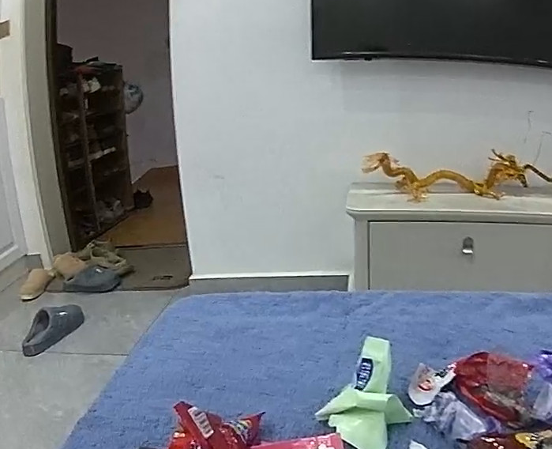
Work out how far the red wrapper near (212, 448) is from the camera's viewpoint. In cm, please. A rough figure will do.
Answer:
32
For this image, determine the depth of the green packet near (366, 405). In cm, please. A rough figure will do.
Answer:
37
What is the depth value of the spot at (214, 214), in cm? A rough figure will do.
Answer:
168
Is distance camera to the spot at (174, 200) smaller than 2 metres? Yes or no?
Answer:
no
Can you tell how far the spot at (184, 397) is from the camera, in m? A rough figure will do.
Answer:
0.45
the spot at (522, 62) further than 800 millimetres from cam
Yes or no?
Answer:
yes
